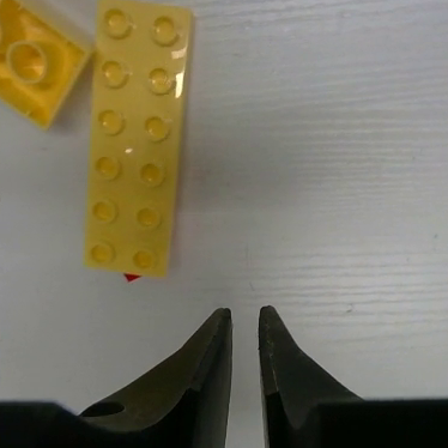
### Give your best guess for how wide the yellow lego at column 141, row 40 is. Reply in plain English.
The yellow lego at column 141, row 40 is roughly 31 mm across.

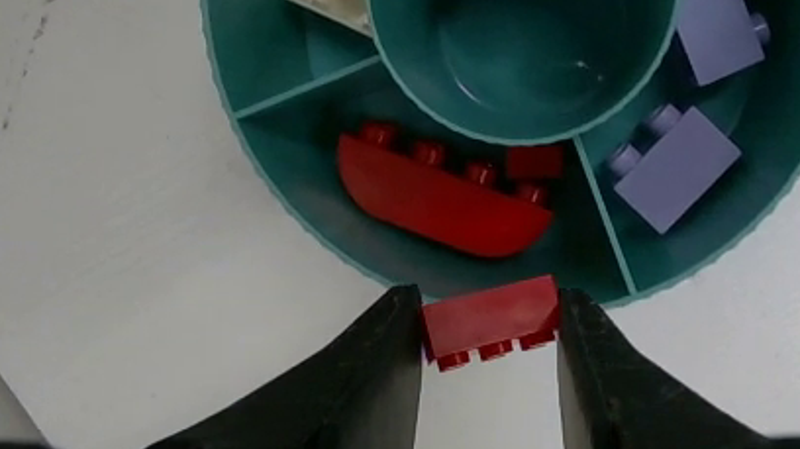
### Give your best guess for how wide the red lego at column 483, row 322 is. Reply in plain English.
The red lego at column 483, row 322 is roughly 12 mm across.

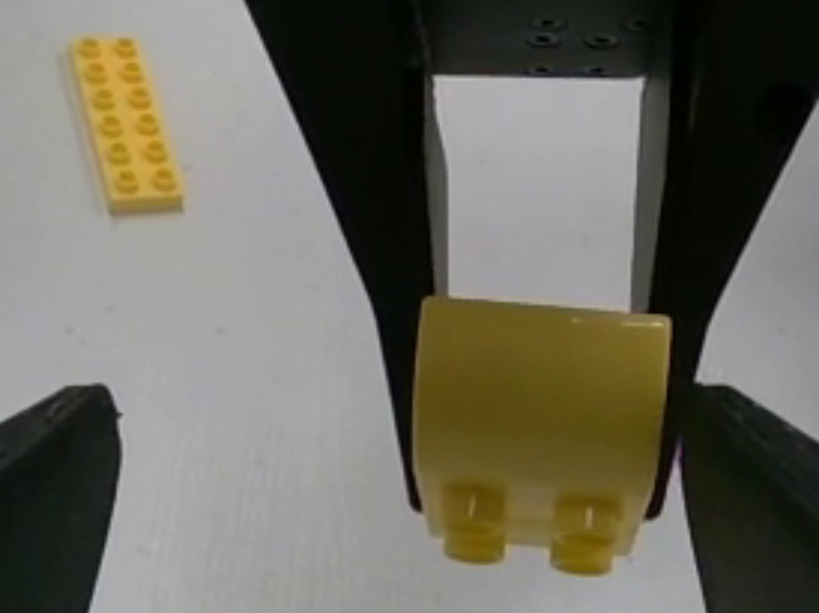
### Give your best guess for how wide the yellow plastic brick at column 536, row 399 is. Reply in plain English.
The yellow plastic brick at column 536, row 399 is roughly 32 mm across.

